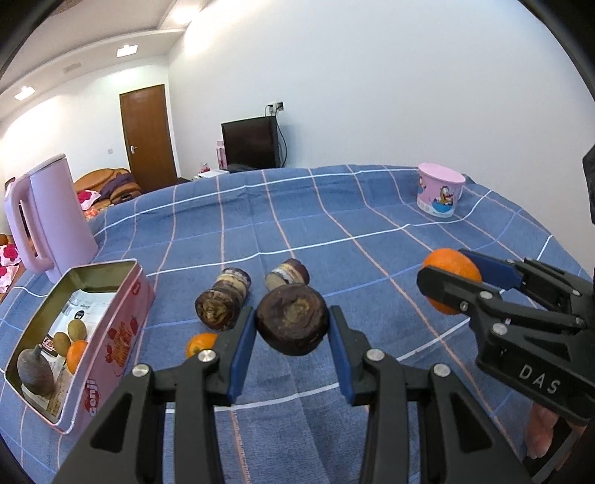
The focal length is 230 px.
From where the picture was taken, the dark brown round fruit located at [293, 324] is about 10.6 cm away.
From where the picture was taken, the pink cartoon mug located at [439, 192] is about 34.5 cm away.
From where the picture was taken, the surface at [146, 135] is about 305.9 cm away.
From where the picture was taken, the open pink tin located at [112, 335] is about 14.1 cm away.
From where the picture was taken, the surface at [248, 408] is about 12.9 cm away.
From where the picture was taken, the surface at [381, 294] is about 21.5 cm away.
